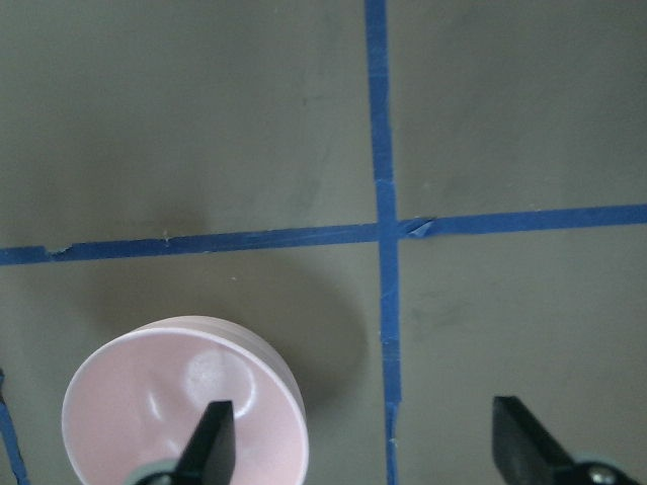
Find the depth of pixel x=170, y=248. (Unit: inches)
9.9in
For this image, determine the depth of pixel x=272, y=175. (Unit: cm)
23.8cm
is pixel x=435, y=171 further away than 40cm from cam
no
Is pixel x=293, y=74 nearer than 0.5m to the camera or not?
yes
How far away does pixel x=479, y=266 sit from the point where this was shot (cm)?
24.1cm
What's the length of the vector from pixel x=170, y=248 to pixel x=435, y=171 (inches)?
5.7in
